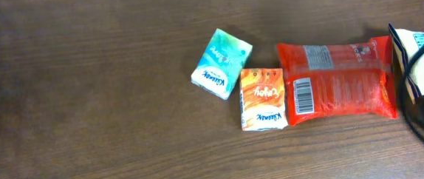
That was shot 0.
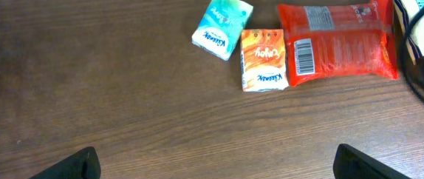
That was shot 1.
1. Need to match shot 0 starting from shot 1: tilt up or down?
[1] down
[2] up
[2]
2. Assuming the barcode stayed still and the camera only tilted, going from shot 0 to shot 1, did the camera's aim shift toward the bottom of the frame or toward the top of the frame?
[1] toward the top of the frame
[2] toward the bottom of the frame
[2]
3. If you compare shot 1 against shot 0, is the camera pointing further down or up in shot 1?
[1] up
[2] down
[2]
